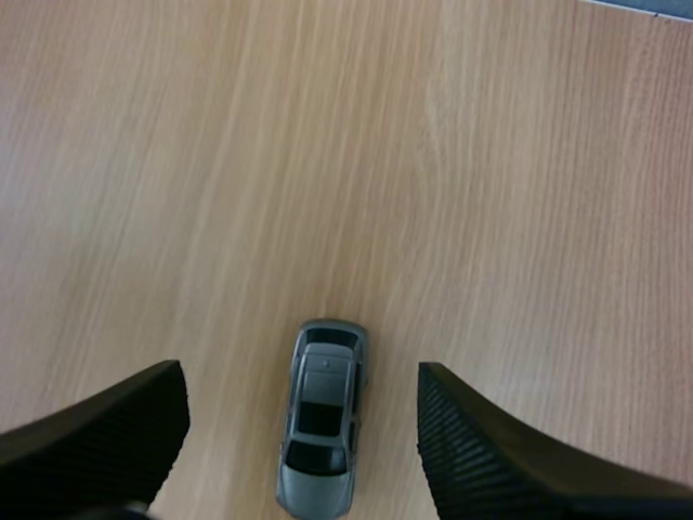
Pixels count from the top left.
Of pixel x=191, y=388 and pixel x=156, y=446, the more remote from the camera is pixel x=191, y=388.
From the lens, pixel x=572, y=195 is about 6.7 in away.
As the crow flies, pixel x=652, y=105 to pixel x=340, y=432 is 7.2 in.
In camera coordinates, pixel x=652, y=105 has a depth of 6.9 in.
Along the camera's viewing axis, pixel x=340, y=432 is 5.3 in out.
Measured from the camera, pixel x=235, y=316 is 6.3 in away.
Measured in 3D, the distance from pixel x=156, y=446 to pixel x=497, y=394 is 4.7 in.
